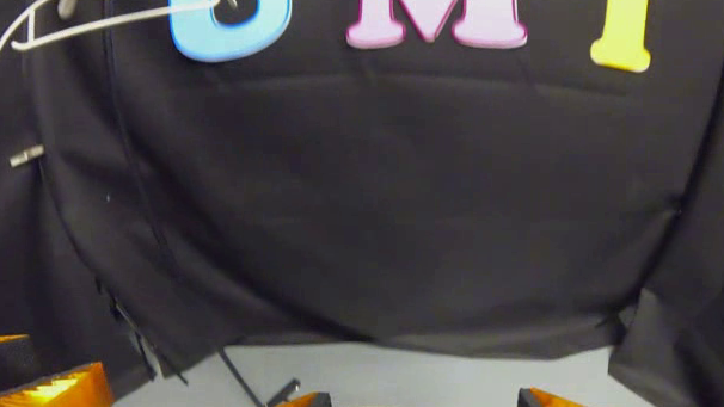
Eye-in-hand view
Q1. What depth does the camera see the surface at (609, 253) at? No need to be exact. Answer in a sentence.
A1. The distance between the camera and the surface at (609, 253) comes out to 912 mm.

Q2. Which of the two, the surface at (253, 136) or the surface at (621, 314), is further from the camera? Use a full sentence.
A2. Of the surface at (253, 136) and the surface at (621, 314), the one farther from the camera is the surface at (621, 314).

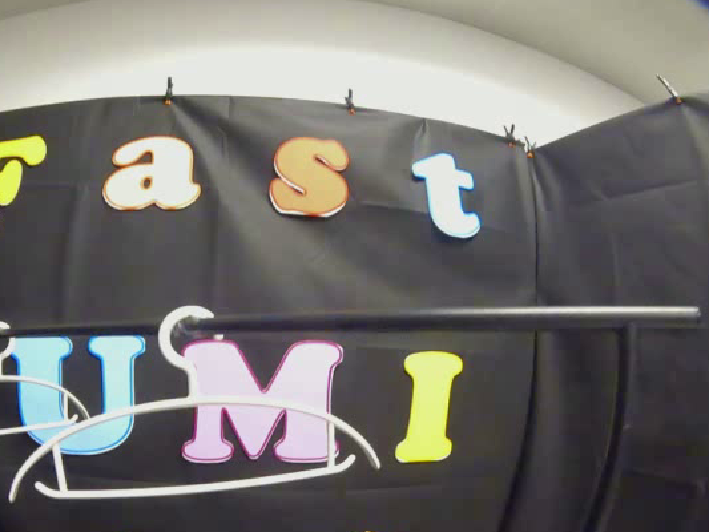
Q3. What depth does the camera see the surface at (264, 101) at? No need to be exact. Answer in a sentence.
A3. The distance between the camera and the surface at (264, 101) comes out to 1124 mm.

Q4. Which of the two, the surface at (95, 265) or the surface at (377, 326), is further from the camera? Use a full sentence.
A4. Of the surface at (95, 265) and the surface at (377, 326), the one farther from the camera is the surface at (95, 265).

